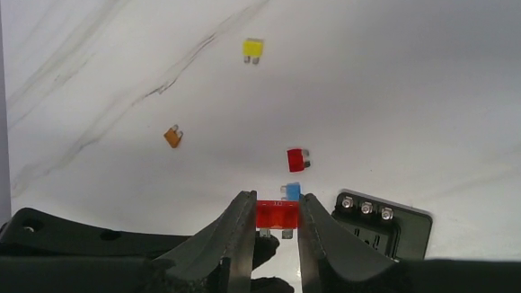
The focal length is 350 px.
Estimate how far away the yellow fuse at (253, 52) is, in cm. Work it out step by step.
Real size ≈ 2.1 cm
Edge pixels: (253, 39), (253, 63)
Apparent size = 63 − 39 = 24 px
Depth = focal length × real size / apparent size = 350 × 2.1 / 24 = 30.6 cm
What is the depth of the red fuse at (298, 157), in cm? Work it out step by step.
Real size ≈ 1.9 cm
Edge pixels: (297, 149), (300, 171)
Apparent size = √((300 − 297)² + (171 − 149)²) = 22 px
Depth = focal length × real size / apparent size = 350 × 1.9 / 22 = 30.2 cm
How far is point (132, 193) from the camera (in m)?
0.419
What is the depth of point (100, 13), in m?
0.421
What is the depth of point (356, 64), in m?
0.263
